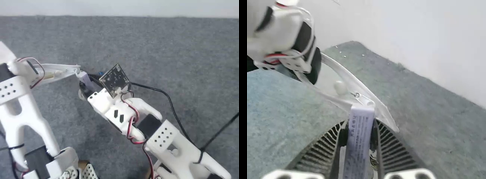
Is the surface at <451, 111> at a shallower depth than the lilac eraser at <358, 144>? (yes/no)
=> no
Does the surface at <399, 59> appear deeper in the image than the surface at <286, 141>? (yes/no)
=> yes
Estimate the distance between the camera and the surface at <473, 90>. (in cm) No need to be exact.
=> 42 cm
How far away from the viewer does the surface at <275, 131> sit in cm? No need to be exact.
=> 34 cm
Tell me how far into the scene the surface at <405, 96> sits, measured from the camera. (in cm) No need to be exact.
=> 43 cm
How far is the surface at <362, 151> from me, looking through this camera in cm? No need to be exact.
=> 12 cm
